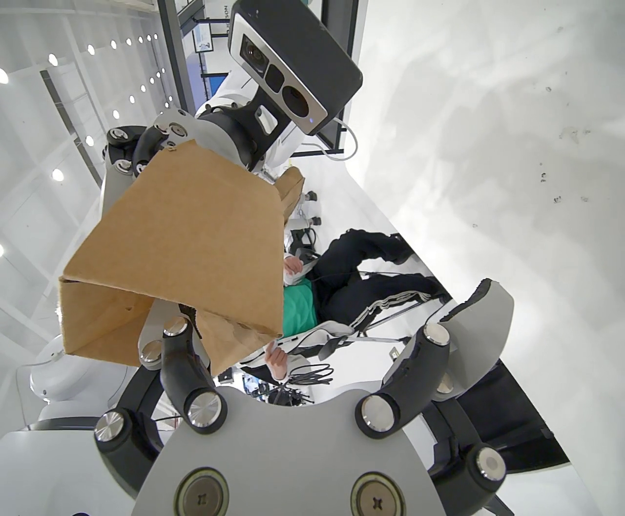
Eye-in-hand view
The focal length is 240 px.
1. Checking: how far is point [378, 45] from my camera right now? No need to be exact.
12 inches
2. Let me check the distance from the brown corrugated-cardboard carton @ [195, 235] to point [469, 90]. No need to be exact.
11 inches
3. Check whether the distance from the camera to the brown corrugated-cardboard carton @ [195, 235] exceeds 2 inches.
yes
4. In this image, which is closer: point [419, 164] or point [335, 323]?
point [419, 164]
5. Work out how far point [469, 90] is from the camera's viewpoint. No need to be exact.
8 inches
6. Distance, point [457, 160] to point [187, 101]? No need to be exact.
45 inches
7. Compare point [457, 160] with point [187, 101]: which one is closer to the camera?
point [457, 160]
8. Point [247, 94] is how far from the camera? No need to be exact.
8 inches
